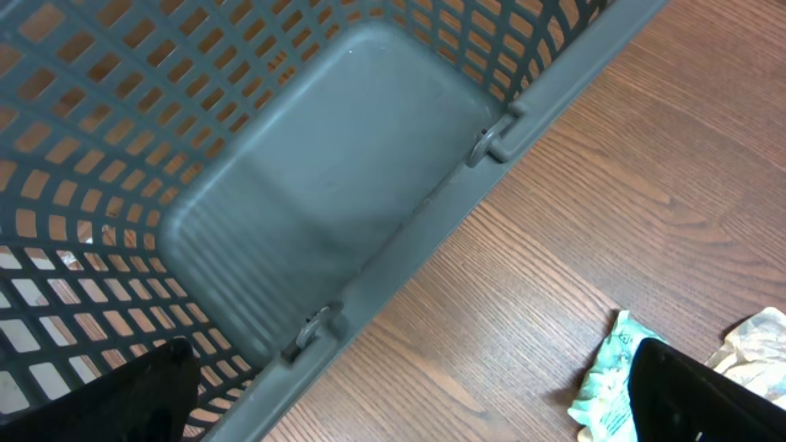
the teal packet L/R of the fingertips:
right
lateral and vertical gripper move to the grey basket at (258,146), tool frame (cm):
15.5 left and 4.8 down
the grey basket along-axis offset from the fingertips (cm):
37.0
